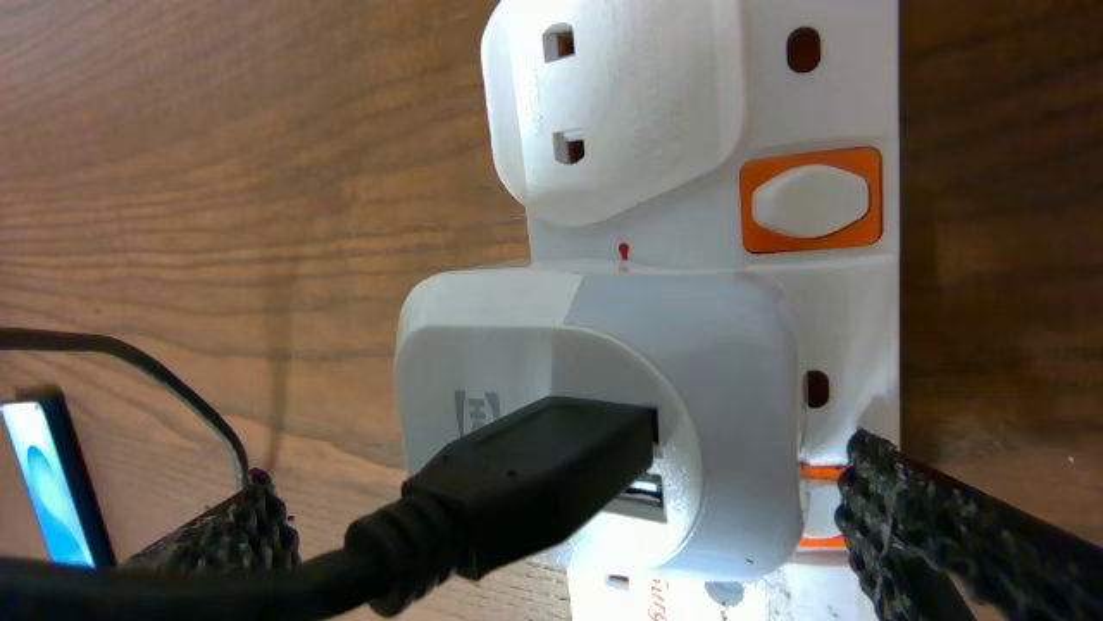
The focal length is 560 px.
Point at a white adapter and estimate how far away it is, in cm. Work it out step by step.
Position in the image: (695, 131)
Endpoints: (416, 289), (897, 289)
Apparent size = 897 − 416 = 481 px
Real size ≈ 7.9 cm
Depth = focal length × real size / apparent size = 560 × 7.9 / 481 = 9.2 cm
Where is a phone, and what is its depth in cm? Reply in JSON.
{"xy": [37, 414], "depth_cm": 31.1}
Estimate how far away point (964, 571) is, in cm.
6.4
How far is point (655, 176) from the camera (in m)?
0.095
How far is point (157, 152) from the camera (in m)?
0.217
